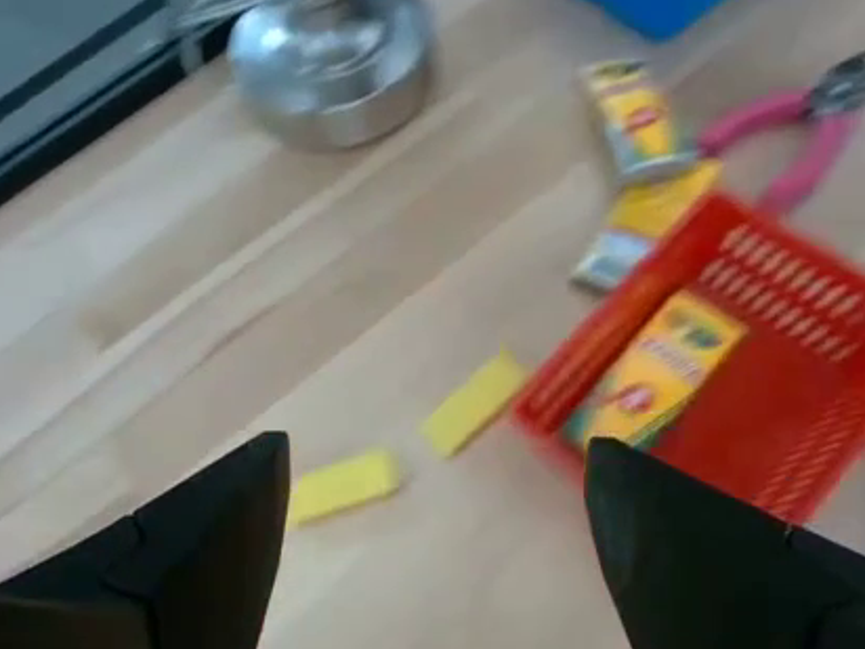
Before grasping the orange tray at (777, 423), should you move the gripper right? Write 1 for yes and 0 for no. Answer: 1
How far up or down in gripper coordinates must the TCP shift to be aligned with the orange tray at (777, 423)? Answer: down 4in
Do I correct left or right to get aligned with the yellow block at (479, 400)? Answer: right
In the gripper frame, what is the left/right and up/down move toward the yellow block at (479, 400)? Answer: right 2in, then down 4in
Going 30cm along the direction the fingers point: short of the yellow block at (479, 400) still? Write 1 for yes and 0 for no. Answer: 0
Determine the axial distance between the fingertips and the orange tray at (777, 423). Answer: 8in
